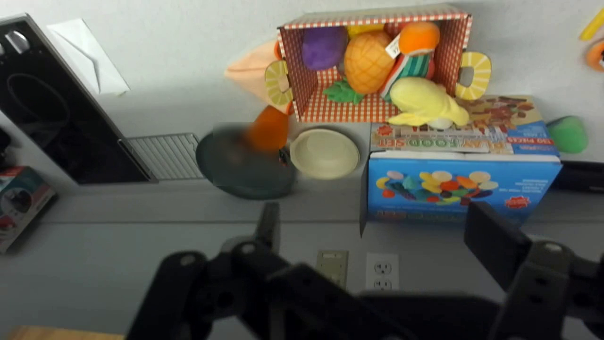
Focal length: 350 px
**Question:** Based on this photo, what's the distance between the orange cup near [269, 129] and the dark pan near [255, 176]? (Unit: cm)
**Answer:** 23.8

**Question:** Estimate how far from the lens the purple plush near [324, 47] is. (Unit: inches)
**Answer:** 22.0

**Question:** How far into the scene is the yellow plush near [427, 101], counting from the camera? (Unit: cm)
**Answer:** 51.1

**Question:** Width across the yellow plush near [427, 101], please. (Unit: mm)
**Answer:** 66

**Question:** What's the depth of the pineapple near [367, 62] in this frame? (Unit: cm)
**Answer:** 53.6

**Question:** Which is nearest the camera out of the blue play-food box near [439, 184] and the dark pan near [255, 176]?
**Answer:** blue play-food box

